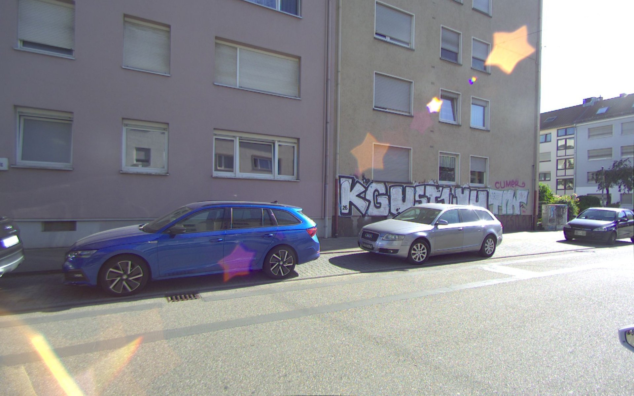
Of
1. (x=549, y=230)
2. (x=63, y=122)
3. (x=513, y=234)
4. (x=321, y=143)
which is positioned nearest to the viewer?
(x=63, y=122)

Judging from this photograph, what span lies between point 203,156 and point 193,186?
0.91 m

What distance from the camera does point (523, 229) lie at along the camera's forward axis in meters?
16.8

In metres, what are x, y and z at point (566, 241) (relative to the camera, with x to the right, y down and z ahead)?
(9.74, 1.57, 12.84)

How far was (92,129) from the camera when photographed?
337 inches

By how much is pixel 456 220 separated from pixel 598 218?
8.76 meters

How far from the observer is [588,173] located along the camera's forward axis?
36.4 metres

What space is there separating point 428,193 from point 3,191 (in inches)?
556

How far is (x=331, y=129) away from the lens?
12.1 metres

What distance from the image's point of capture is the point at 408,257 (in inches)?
326

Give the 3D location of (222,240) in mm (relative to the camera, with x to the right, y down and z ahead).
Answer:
(-1765, 705, 5911)

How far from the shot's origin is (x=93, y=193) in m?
8.62

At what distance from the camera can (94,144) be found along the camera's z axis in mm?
8616

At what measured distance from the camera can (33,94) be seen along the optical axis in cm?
800

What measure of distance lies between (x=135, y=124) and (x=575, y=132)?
54081 millimetres

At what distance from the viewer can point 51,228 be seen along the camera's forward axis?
8.31 m

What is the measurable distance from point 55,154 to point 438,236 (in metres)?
10.2

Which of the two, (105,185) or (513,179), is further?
(513,179)

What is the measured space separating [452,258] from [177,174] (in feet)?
26.7

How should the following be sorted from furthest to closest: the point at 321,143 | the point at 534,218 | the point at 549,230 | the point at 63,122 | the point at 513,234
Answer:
1. the point at 534,218
2. the point at 549,230
3. the point at 513,234
4. the point at 321,143
5. the point at 63,122

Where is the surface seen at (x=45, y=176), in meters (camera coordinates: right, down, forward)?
(-6.88, -0.57, 8.16)

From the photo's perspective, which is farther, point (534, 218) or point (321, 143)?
point (534, 218)

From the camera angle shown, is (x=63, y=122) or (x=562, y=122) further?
(x=562, y=122)
